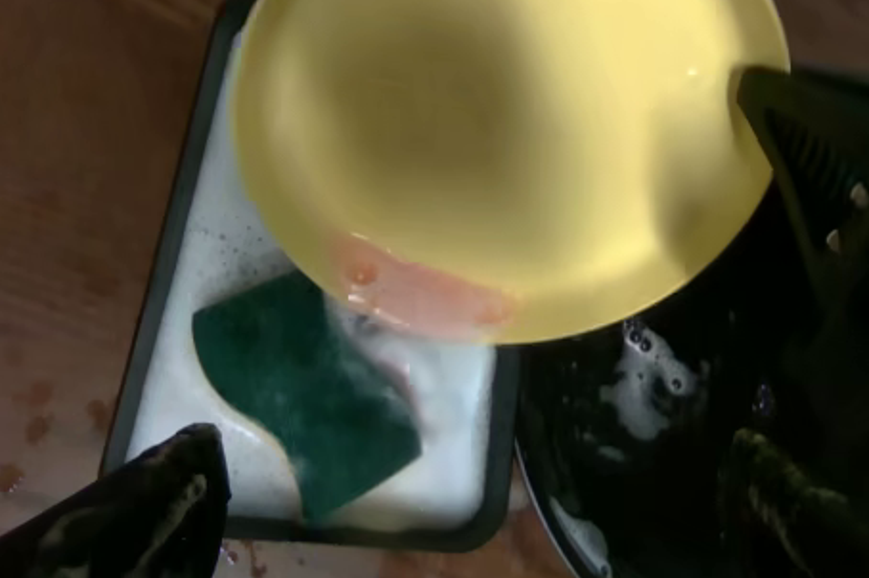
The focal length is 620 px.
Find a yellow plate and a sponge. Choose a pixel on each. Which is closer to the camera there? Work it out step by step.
Yellow plate: pixel (502, 159), depth ≈ 23.3 cm
Sponge: pixel (286, 370), depth ≈ 30.1 cm
Compare the depths: 23.3 < 30.1
Answer: yellow plate
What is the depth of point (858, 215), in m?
0.158
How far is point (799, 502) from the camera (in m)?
0.074
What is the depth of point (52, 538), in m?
0.060
